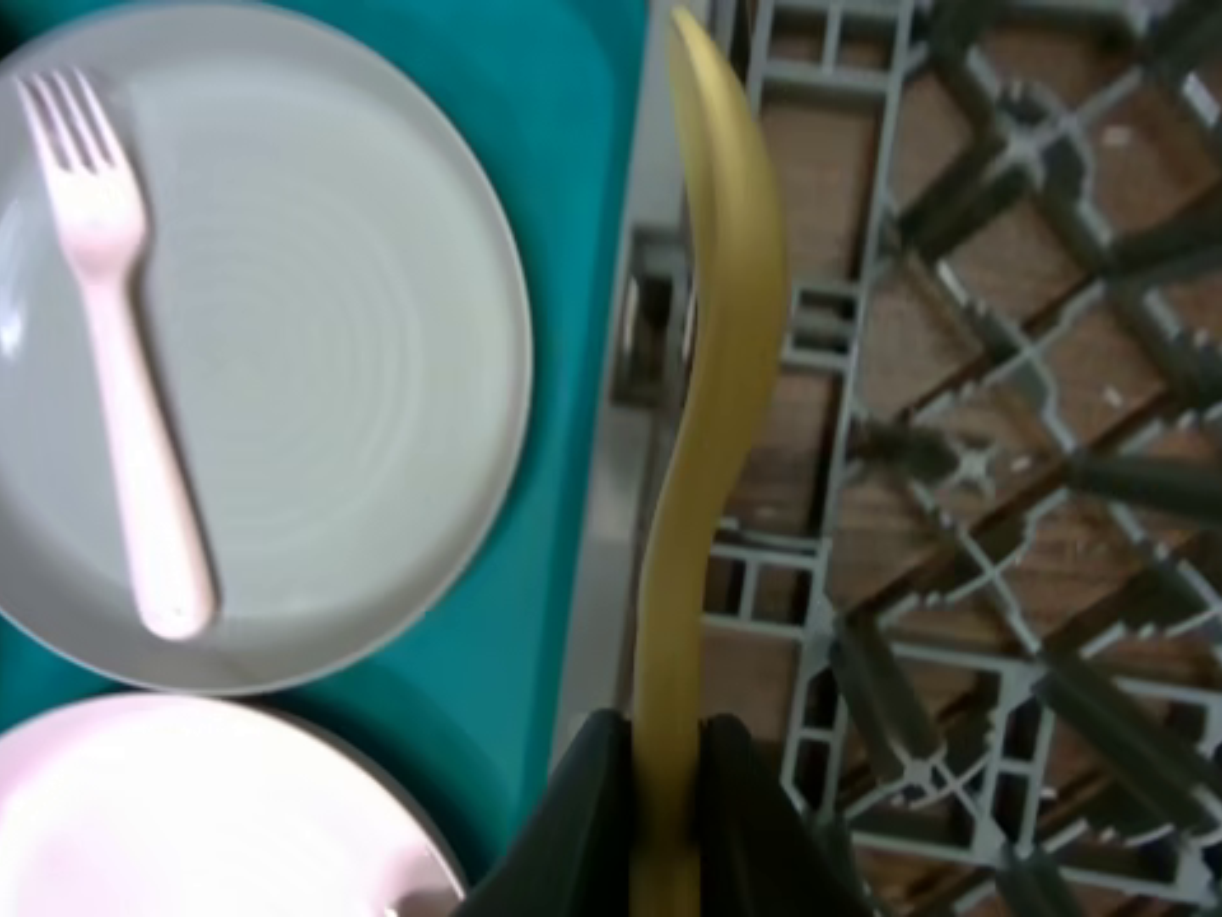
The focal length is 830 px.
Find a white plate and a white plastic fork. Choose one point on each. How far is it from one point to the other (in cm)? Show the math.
White plate: pixel (164, 806), depth ≈ 24.5 cm
White plastic fork: pixel (100, 220), depth ≈ 23.4 cm
Gap in the image plane ≈ 17.3 cm
Depth gap = 24.5 - 23.4 = 1.1 cm
Total distance = sqrt(gap in the image plane^2 + depth gap^2) = sqrt(17.3^2 + 1.1^2) = 17.3 cm
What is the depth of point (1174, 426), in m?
0.211
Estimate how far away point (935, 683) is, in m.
0.222
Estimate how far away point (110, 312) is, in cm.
23.7
